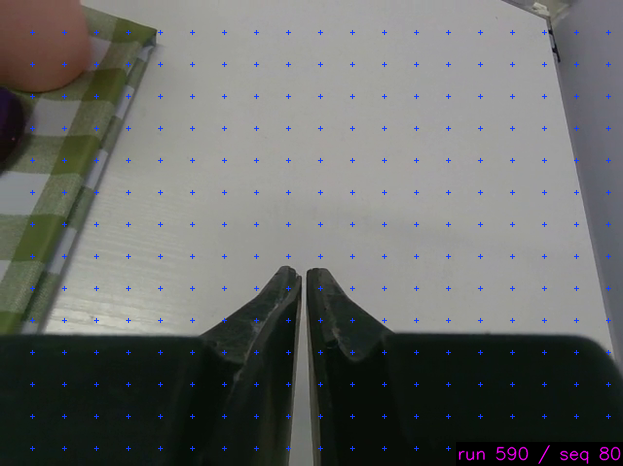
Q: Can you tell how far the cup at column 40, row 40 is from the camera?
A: 18.4 centimetres
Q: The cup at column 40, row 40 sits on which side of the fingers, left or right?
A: Left
